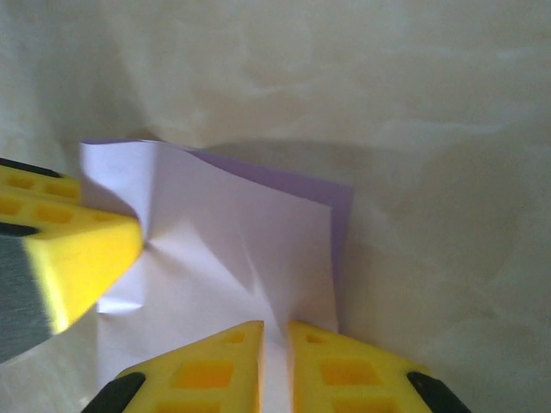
(1) Which direction, left or right, aligns the end effector with the paper seen at [238, 249]?
Solution: For the paper seen at [238, 249], it's left.
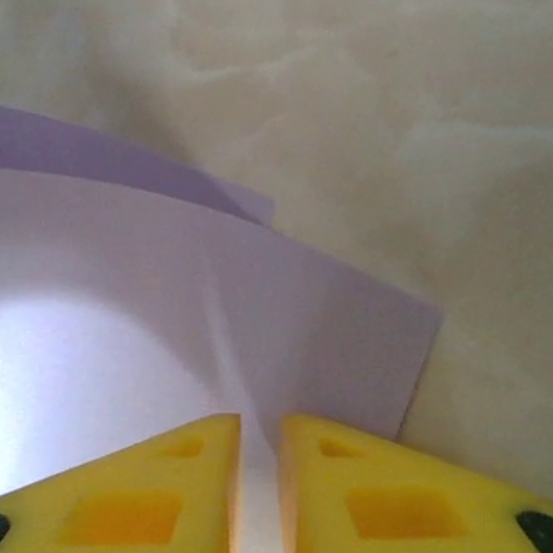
(2) Which direction, left or right, aligns the end effector with the paper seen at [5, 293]?
Solution: For the paper, it's left.
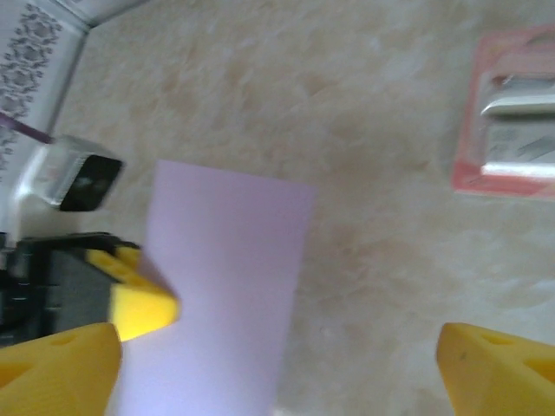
(3) Which direction, left or right, aligns the end effector with the pale lavender sheet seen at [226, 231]?
Solution: For the pale lavender sheet, it's left.
